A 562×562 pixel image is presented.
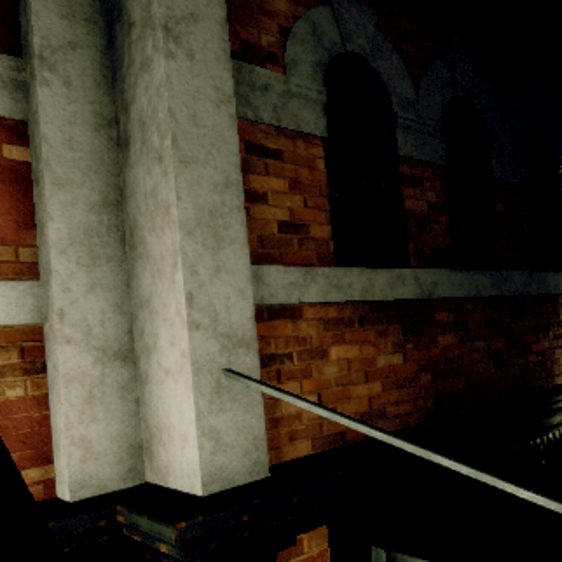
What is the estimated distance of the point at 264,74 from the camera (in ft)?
8.55

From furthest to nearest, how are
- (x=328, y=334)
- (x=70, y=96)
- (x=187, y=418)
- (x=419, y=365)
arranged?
(x=419, y=365), (x=328, y=334), (x=70, y=96), (x=187, y=418)

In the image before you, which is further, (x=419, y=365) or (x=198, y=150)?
(x=419, y=365)

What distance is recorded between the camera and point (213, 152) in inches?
88.6

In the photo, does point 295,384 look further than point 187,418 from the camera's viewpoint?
Yes

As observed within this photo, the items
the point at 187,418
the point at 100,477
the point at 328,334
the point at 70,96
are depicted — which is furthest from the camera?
the point at 328,334

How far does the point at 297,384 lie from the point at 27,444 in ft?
3.54

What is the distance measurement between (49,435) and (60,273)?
64cm

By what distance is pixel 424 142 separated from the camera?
3.29 meters

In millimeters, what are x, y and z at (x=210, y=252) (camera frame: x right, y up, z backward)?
(-250, 102, -2174)

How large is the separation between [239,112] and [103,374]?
124cm

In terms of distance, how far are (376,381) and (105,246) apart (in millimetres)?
1405

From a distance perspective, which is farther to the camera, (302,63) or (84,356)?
(302,63)

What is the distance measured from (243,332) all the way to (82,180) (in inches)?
35.4

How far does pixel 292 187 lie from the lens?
2.66m

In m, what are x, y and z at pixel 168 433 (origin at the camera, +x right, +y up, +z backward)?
(-0.42, -0.59, -2.21)

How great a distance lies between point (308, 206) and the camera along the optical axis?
270 cm

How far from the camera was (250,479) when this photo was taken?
6.96 feet

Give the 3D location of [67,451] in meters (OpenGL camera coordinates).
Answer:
(-0.79, -0.65, -2.21)

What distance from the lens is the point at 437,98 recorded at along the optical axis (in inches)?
135

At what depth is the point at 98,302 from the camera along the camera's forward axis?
7.78 feet

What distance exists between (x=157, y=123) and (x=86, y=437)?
1230mm

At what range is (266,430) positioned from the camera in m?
2.38
